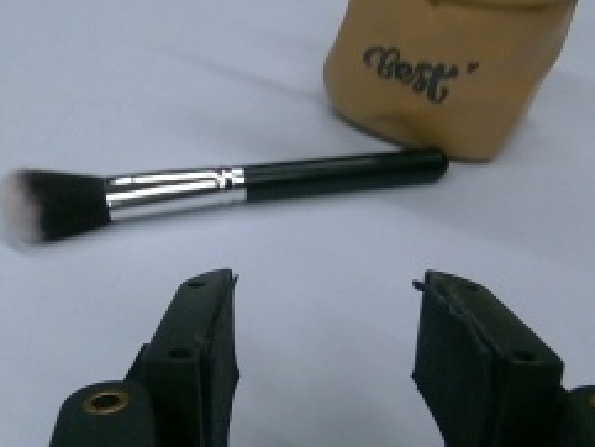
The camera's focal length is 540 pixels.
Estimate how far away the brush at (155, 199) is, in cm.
18.0
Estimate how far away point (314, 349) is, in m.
0.152
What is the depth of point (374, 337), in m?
0.154
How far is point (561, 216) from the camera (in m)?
0.188
